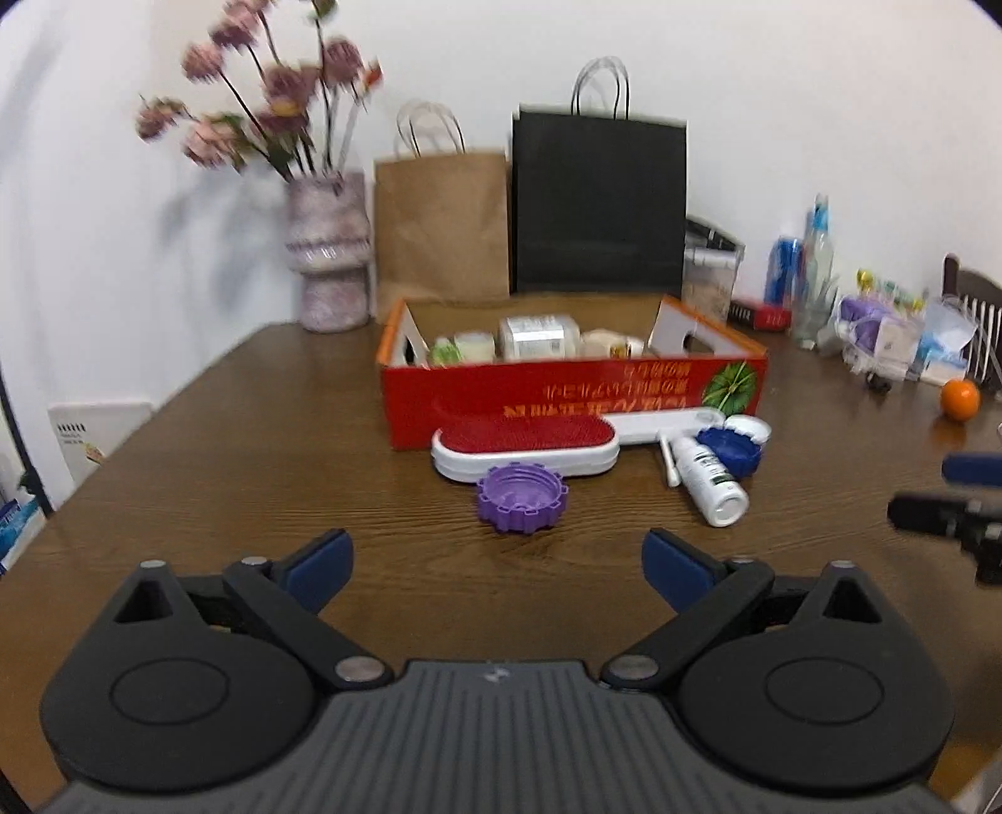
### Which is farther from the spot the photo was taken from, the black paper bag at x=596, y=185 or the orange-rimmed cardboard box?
The black paper bag.

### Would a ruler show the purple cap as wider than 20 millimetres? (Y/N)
Y.

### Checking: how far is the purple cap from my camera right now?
276 millimetres.

